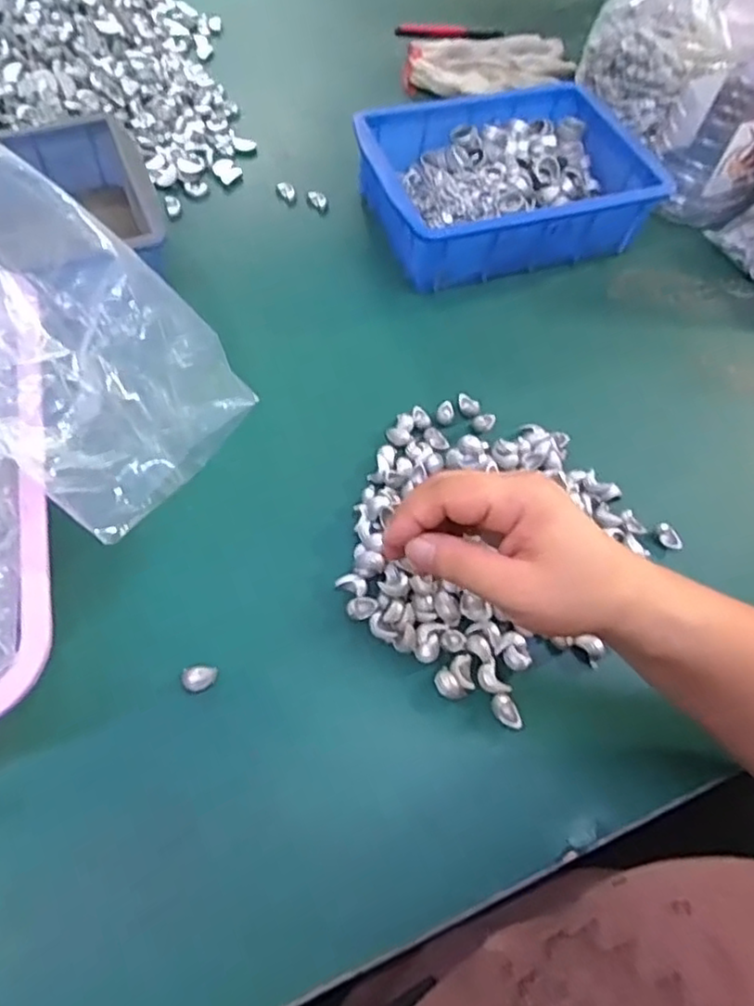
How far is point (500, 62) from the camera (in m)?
0.741
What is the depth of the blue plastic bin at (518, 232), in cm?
59.6
